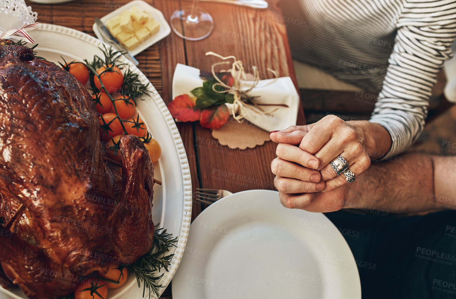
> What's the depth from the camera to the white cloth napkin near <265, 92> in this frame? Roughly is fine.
Approx. 58 centimetres.
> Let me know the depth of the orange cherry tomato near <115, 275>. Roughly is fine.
Approx. 41 centimetres.
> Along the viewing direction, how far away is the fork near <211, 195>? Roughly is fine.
Approx. 52 centimetres.
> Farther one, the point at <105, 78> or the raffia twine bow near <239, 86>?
The raffia twine bow near <239, 86>.
